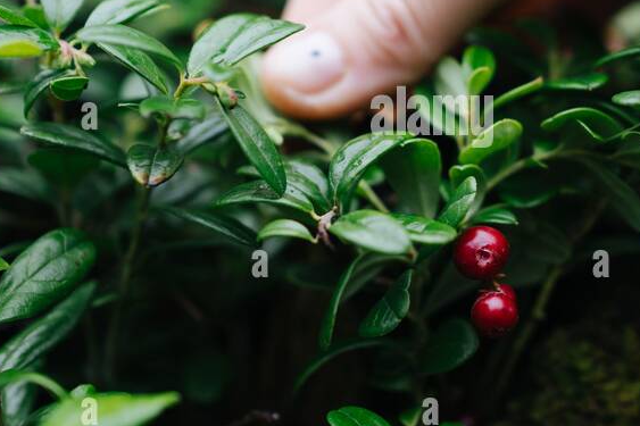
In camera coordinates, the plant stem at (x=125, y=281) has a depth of 9.3 inches.
